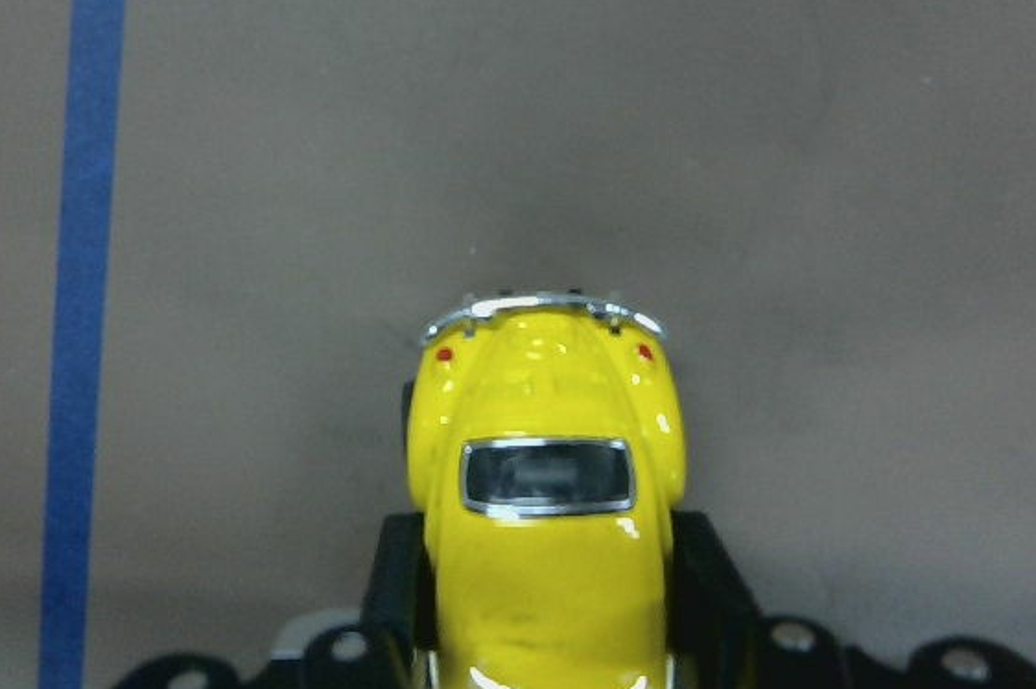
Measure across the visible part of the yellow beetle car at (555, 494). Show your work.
Actual span: about 4.7 cm
Edge pixels: (412, 494), (681, 494)
Span in pixels = 681 - 412 = 269 px
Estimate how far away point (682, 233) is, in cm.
19.2
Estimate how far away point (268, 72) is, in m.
0.188
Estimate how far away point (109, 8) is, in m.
0.186
